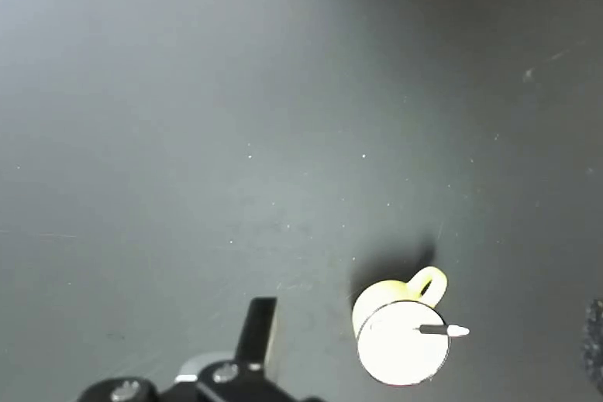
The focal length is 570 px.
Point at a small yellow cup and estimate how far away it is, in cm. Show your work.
Position in the image: (388, 295)
Edge pixels: (352, 315), (446, 279)
Size in the image = sqrt((446 - 352)^2 + (315 - 279)^2) = 101 px
Real size ≈ 11.1 cm
Depth = focal length * real size / size in the image = 570 * 11.1 / 101 = 62.6 cm
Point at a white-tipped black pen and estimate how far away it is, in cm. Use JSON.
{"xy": [450, 330], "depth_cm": 61.1}
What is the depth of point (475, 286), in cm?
65.5
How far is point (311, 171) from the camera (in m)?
0.607
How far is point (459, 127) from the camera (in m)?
0.606
